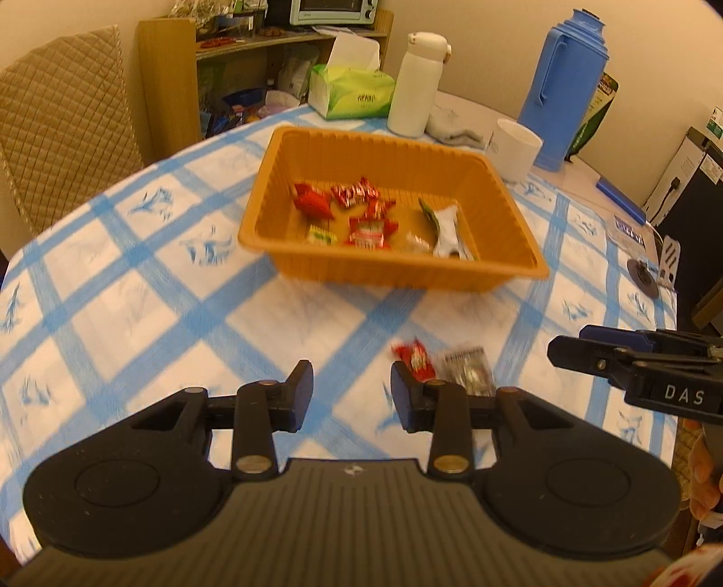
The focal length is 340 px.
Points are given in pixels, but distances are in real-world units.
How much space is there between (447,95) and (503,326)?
0.717 metres

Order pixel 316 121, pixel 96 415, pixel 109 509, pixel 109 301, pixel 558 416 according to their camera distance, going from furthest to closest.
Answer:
pixel 316 121
pixel 109 301
pixel 96 415
pixel 558 416
pixel 109 509

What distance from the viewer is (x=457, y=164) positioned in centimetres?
40.2

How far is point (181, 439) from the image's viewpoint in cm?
6.5

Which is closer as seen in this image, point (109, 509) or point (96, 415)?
point (109, 509)

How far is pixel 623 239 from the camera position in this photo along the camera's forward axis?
452 millimetres

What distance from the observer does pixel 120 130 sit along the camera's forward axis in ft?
2.434

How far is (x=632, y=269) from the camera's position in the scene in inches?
16.87

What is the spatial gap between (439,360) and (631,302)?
14.27 inches

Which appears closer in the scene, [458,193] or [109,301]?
[109,301]

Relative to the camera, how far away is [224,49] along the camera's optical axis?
697 mm

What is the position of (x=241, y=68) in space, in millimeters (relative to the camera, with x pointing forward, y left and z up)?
(1138, 462, 905)

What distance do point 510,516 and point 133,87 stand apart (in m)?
1.349

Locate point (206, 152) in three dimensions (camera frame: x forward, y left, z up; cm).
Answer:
(42.9, 21.1, 19.2)

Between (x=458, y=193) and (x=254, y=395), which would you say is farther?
(x=458, y=193)

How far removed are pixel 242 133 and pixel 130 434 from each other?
510 mm

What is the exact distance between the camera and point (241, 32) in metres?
0.792

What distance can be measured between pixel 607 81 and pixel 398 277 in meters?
0.732

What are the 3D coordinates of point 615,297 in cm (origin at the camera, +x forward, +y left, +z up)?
(37.5, -37.6, -1.7)

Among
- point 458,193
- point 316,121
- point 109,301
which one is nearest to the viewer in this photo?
point 109,301

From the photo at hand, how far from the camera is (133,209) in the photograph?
0.338m

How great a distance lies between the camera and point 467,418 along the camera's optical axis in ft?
0.253

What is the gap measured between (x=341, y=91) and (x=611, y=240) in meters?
0.539
